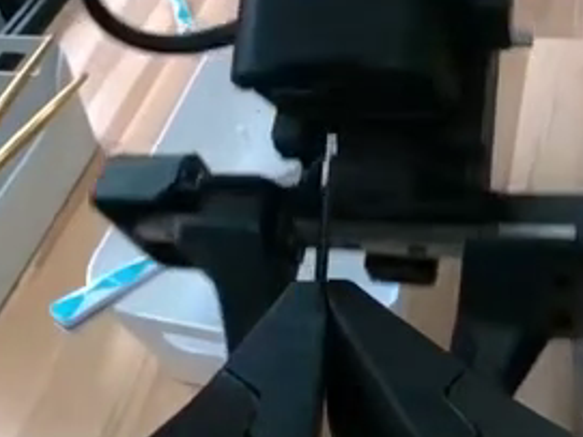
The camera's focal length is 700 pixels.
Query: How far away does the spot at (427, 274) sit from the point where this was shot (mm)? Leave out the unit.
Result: 215
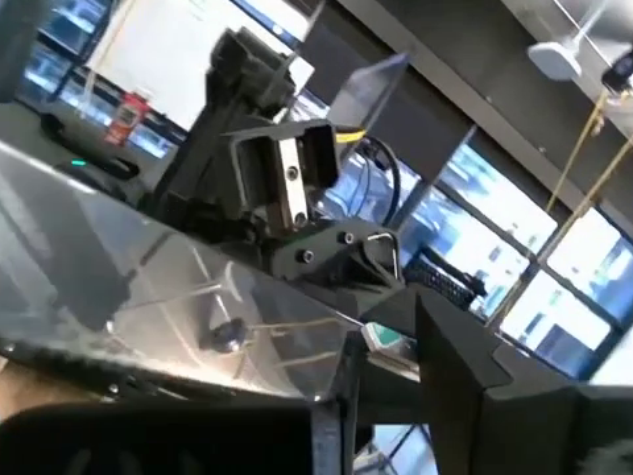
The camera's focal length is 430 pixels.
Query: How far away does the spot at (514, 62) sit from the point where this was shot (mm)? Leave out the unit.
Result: 2932
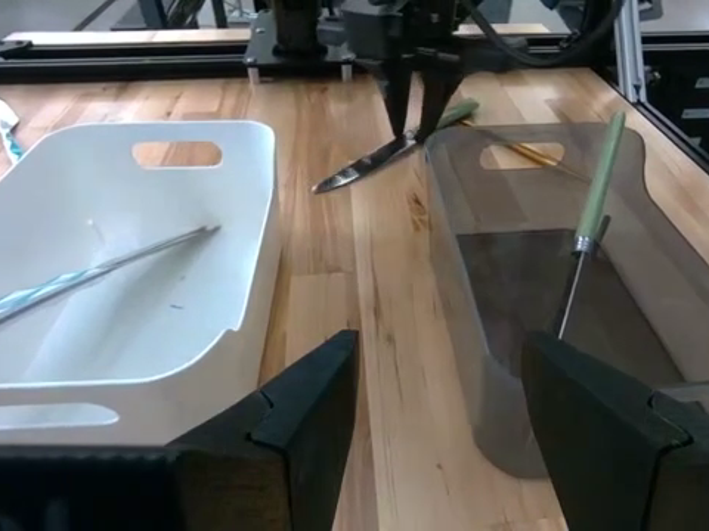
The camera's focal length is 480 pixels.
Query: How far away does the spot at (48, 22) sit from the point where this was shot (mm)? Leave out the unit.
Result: 3535
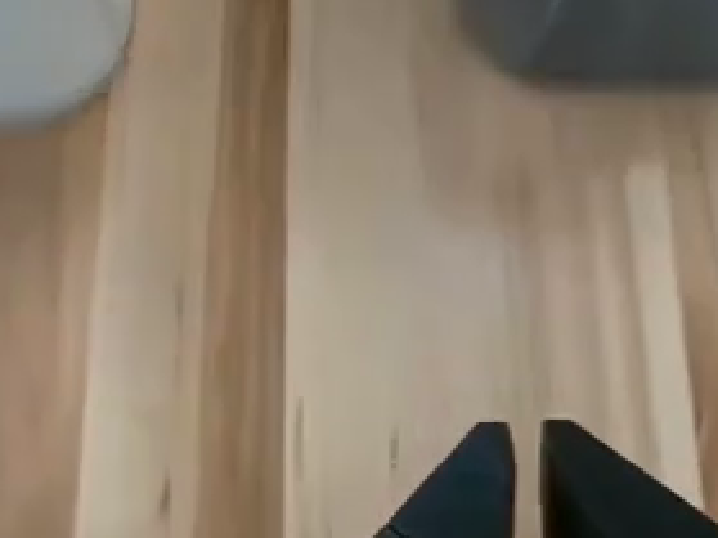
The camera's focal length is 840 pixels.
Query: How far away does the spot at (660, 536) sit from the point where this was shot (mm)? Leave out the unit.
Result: 68
